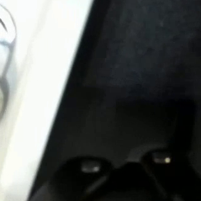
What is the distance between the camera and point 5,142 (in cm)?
16.6

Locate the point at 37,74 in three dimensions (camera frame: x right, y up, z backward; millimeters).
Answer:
(-20, 9, -157)

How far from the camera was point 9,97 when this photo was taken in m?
0.160

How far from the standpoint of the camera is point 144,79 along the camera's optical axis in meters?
0.161

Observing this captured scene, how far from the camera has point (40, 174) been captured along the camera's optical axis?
0.578ft

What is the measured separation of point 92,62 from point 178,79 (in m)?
0.031

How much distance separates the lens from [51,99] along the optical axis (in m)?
0.161

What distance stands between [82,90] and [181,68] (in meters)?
0.036

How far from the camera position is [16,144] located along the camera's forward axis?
0.547ft

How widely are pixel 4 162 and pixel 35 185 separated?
1.6 centimetres

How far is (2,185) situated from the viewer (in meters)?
0.173

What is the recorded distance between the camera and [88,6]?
14.7 centimetres

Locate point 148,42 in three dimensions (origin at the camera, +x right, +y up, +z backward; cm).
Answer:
(1.7, 2.0, -15.6)

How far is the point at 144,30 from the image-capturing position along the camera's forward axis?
154 millimetres

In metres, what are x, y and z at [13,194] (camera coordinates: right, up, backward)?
(-0.031, -0.035, -0.175)

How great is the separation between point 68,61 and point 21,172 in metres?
0.046

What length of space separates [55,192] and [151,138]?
0.065m
